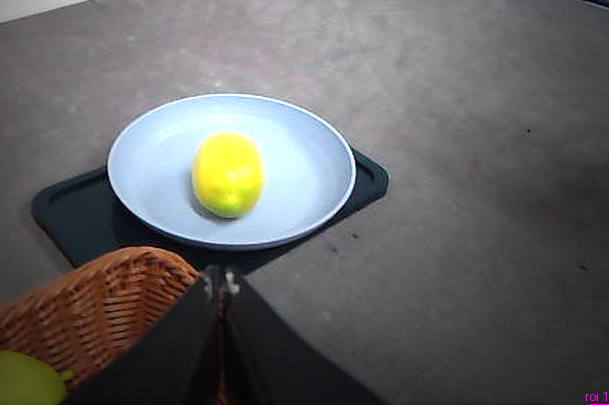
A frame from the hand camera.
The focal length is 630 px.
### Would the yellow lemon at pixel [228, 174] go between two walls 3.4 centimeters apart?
no

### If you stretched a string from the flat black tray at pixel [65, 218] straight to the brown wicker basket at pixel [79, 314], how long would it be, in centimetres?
14.0 centimeters

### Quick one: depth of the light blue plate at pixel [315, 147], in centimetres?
56.1 centimeters

